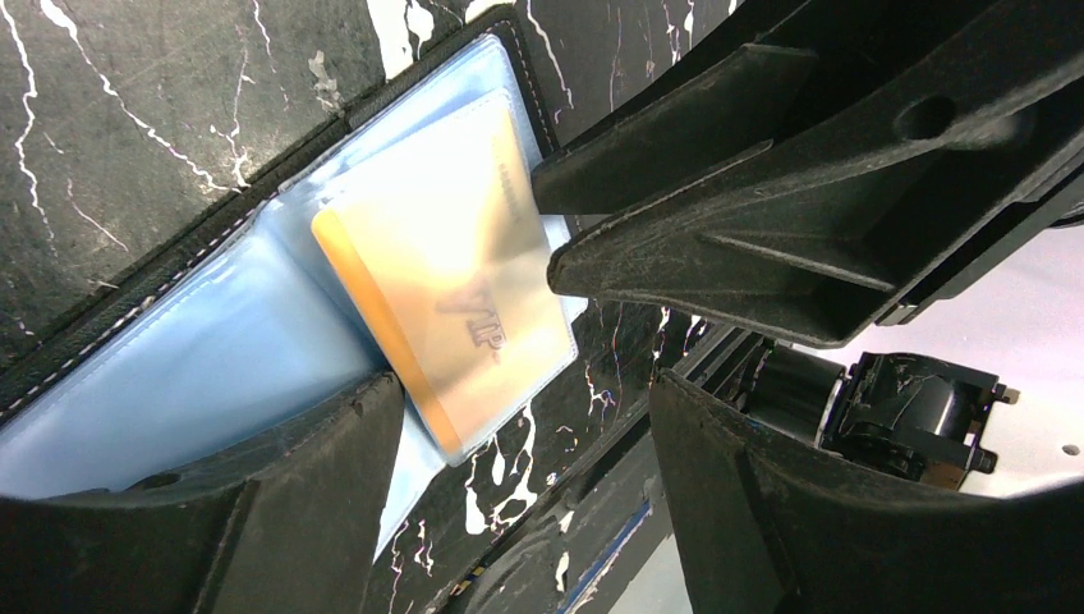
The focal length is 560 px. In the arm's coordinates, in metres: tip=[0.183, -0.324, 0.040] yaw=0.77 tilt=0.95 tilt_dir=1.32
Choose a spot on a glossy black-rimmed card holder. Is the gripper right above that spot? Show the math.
Glossy black-rimmed card holder: at (166, 384)
Where the gripper would land: (478, 357)
Offset right in the picture: about -0.074 m
Offset up in the picture: about 0.023 m (as if seen from straight overhead; perspective puts the point's pixel below the landing spot)
Picture right, in the arm's axes = (cos(yaw), sin(yaw)) = (cos(0.77), sin(0.77)) = (0.718, 0.696)
Picture up, in the arm's axes = (-sin(yaw), cos(yaw)) = (-0.696, 0.718)
Move = offset right * picture right + offset up * picture up = -0.074 * (0.718, 0.696) + 0.023 * (-0.696, 0.718) = (-0.069, -0.035) m
Target = tip + move = (0.183, -0.324) + (-0.069, -0.035) = (0.114, -0.359) m
Distance to move = sqrt((-0.069)^2 + (-0.035)^2) = 0.077 m
Lined up (within 0.02 m)? 0.077 >= 0.02, so no
